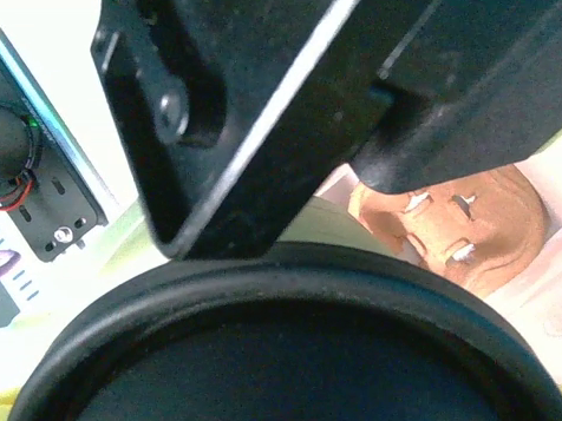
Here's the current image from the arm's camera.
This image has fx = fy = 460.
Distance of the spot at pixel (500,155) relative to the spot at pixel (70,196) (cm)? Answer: It comes to 37.0 centimetres.
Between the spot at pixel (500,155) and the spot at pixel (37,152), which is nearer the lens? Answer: It's the spot at pixel (500,155).
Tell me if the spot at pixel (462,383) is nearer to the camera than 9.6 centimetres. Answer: Yes
